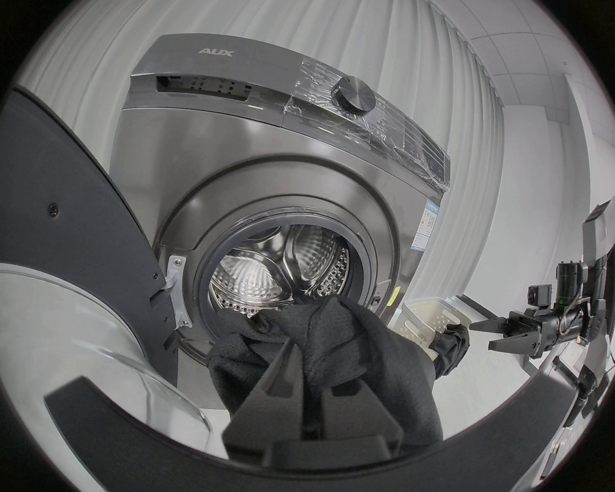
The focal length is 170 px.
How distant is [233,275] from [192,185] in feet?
1.32

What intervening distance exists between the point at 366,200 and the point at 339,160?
81 mm

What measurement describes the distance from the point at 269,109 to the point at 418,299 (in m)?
0.88

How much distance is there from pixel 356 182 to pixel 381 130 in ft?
0.29

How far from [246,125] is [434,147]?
1.177ft

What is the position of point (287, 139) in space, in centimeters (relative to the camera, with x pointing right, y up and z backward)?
(-2.4, 12.8, -18.0)

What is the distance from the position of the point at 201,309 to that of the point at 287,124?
0.29 m

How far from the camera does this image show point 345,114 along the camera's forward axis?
0.18 meters

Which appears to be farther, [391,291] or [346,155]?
[391,291]

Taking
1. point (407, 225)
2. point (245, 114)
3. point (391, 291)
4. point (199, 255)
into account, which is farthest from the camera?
point (391, 291)

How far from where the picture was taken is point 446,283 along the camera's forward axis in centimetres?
137.1

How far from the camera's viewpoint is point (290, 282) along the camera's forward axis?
61.2 cm

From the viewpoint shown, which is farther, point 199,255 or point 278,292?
point 278,292

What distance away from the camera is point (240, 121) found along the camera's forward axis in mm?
155

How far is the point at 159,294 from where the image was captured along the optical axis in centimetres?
16.0

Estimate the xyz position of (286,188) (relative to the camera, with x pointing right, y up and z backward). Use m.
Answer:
(-0.028, 0.075, -0.213)

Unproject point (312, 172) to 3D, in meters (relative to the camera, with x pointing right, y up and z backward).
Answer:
(0.006, 0.098, -0.213)

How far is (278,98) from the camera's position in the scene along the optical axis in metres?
0.15

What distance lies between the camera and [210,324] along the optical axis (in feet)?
0.80

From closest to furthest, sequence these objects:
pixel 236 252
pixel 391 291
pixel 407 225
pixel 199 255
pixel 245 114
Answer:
pixel 245 114 → pixel 199 255 → pixel 407 225 → pixel 391 291 → pixel 236 252

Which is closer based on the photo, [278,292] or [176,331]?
[176,331]

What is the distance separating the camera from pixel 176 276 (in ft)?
0.64

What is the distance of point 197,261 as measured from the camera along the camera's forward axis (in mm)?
204
